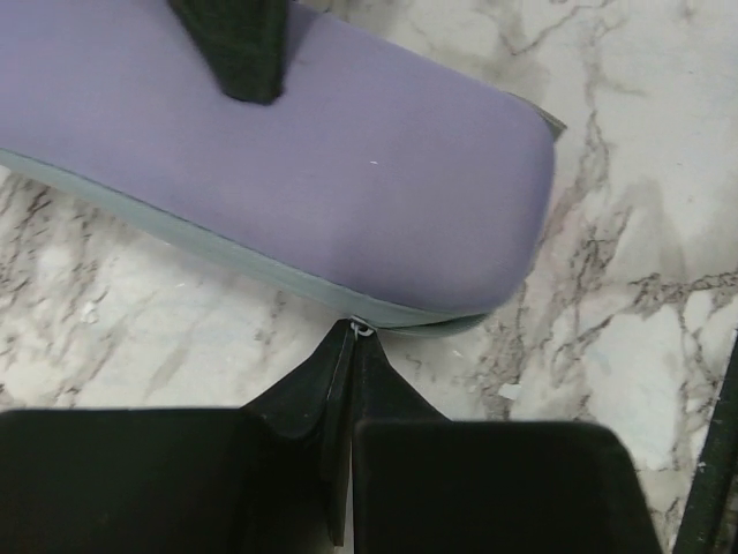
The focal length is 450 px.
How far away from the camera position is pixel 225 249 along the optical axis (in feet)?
0.394

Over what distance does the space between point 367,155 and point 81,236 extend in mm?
109

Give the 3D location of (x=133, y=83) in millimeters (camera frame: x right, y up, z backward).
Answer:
(-61, 51, -115)

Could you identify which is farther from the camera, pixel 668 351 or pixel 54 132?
pixel 668 351

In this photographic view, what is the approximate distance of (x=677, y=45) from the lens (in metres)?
0.189

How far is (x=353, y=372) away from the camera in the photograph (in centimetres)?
10.3

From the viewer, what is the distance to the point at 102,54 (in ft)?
0.378

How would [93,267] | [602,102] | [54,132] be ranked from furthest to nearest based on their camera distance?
[602,102], [93,267], [54,132]

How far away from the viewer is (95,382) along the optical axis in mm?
149

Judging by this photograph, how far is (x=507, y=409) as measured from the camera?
0.518 feet

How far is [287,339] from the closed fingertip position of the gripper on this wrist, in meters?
0.024

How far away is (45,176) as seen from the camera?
0.120 meters

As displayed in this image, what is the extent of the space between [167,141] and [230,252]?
0.104 feet

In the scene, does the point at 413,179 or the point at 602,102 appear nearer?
the point at 413,179

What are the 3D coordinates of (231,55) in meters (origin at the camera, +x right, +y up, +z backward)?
(-0.035, 0.055, -0.110)

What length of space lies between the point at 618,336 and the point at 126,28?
18.4 cm

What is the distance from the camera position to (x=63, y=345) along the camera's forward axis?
0.150 meters

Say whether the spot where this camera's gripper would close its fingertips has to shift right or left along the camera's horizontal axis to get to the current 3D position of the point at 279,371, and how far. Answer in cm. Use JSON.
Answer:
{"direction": "left", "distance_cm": 2.5}

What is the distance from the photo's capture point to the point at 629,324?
6.56 inches

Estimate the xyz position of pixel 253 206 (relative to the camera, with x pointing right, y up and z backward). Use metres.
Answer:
(-0.030, 0.019, -0.114)

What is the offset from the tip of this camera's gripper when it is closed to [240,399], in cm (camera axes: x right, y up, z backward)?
(-3.8, -2.1, -0.2)

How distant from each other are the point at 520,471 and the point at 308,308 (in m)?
0.131

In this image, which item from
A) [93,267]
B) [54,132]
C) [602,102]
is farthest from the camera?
[602,102]

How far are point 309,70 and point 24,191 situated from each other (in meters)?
0.114

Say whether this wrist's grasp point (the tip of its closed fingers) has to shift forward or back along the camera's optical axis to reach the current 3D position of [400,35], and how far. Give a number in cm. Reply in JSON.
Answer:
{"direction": "forward", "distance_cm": 3.1}

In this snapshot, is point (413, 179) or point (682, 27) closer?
point (413, 179)

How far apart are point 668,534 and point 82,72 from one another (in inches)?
9.05
